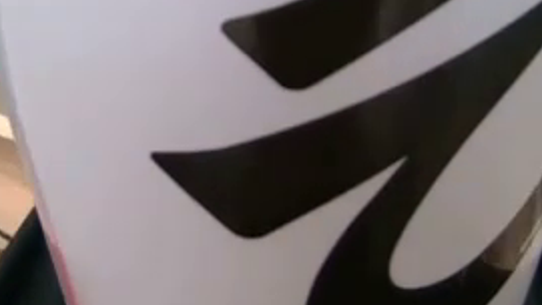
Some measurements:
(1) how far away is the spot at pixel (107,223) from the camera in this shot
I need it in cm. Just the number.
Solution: 6.5
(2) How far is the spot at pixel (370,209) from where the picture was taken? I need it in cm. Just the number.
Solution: 6.2
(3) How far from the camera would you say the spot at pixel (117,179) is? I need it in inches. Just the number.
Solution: 2.4
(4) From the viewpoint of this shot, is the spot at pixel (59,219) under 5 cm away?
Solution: no
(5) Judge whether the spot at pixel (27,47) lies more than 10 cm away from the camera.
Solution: no
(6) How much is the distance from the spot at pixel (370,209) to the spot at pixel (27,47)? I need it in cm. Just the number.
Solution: 3.5
